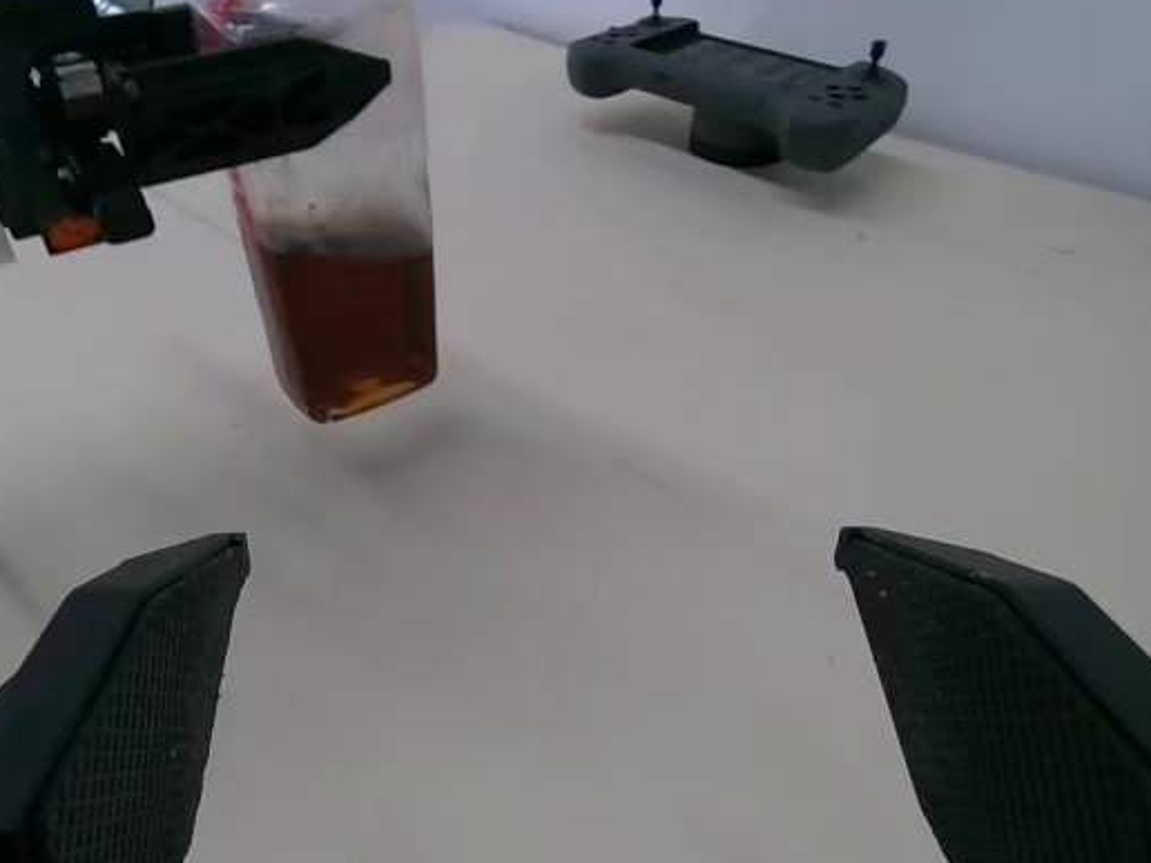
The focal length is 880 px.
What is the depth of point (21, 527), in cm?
32.5
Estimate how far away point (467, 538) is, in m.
0.31
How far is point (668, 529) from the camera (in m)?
0.31
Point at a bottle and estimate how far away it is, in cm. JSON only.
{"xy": [375, 355], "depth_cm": 33.2}
